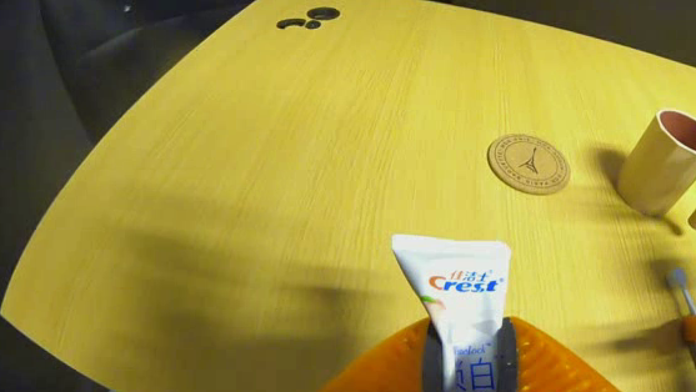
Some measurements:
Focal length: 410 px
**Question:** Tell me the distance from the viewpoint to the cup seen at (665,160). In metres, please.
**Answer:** 0.277

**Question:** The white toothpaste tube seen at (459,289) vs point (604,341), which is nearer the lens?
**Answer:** white toothpaste tube seen at (459,289)

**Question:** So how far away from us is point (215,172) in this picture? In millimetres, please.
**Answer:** 358

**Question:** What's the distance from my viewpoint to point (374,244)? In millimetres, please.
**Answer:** 311

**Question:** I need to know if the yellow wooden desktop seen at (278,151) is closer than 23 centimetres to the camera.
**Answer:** No

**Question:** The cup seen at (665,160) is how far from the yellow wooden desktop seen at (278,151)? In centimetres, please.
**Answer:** 36.6

